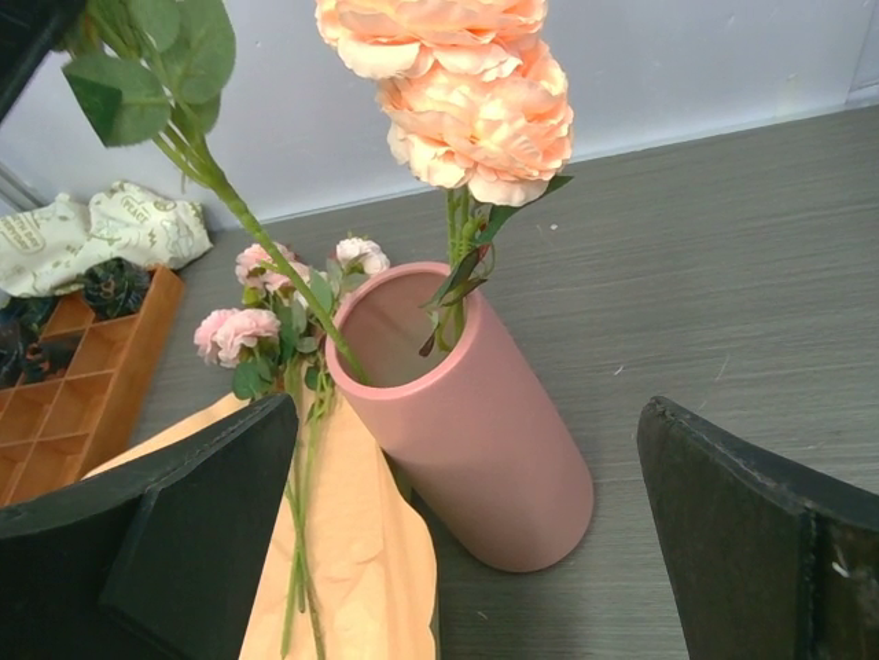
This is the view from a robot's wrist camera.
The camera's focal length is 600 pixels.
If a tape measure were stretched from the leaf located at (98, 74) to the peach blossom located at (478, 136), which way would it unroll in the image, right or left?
Right.
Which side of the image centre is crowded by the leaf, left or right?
Left.
